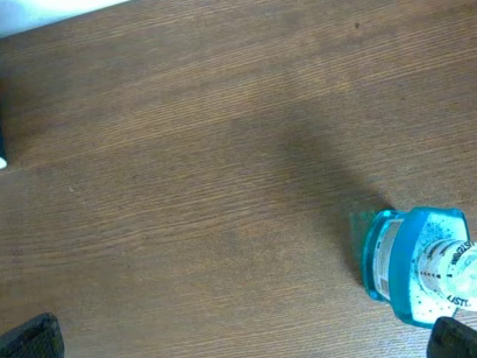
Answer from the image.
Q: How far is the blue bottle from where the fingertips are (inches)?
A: 5.0 inches.
